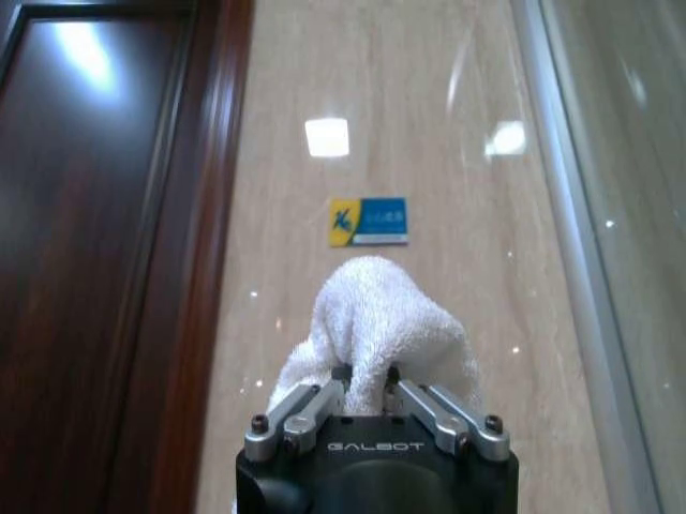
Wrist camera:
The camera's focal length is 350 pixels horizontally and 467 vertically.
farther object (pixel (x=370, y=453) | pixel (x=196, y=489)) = pixel (x=196, y=489)
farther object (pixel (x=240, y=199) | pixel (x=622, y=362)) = pixel (x=240, y=199)
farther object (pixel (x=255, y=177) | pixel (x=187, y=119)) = pixel (x=187, y=119)
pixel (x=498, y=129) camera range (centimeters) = 58.6
